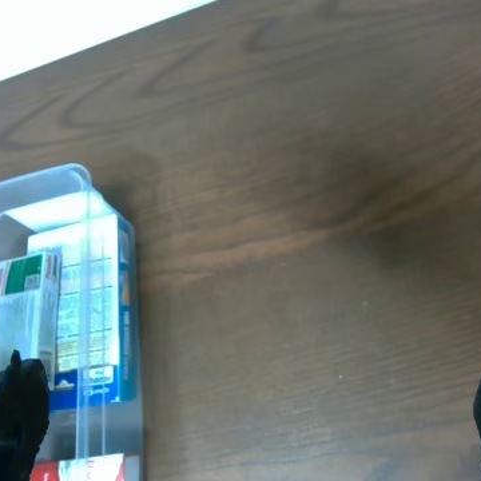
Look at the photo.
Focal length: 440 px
* **the container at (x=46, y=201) offset from gripper (L/R):** 19.7 cm left
